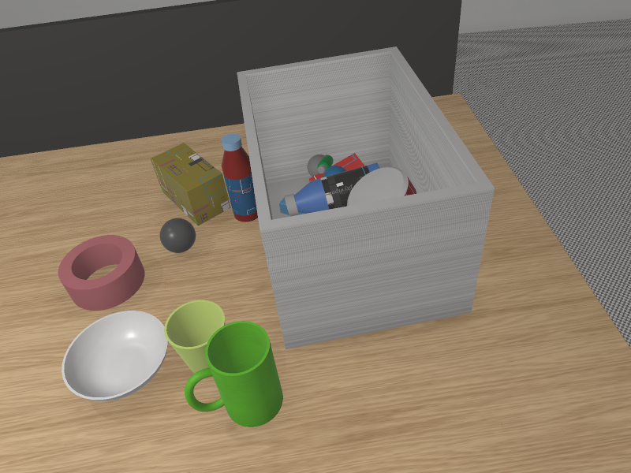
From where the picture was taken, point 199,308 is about 690 mm away.
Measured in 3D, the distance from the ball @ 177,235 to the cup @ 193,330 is 184 mm.
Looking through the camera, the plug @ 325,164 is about 848 mm away.
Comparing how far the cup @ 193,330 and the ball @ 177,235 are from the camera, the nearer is the cup.
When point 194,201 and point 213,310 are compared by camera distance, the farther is point 194,201.
